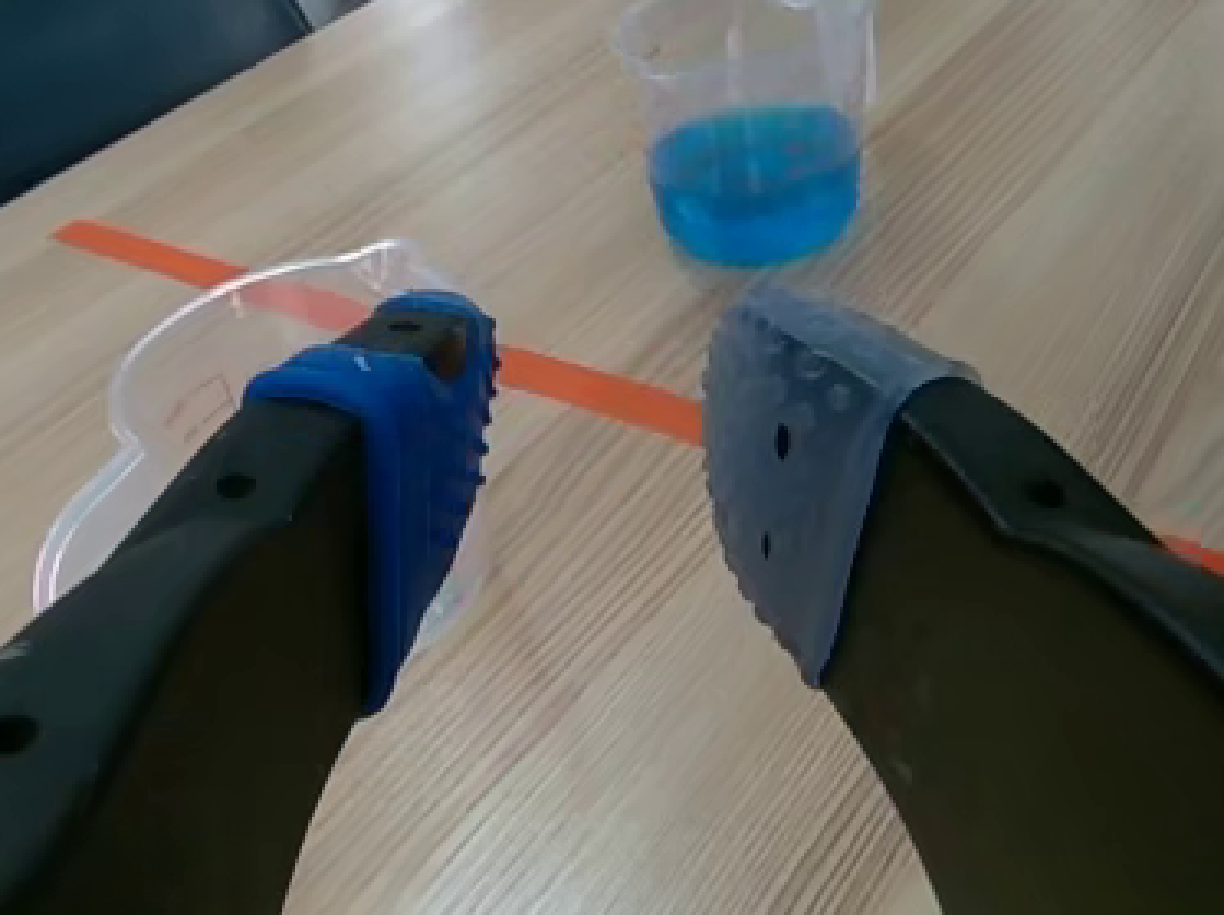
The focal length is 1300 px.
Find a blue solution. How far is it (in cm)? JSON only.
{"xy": [753, 188], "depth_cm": 45.4}
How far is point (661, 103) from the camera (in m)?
0.444
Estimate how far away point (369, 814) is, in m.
0.310
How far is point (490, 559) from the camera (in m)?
0.378
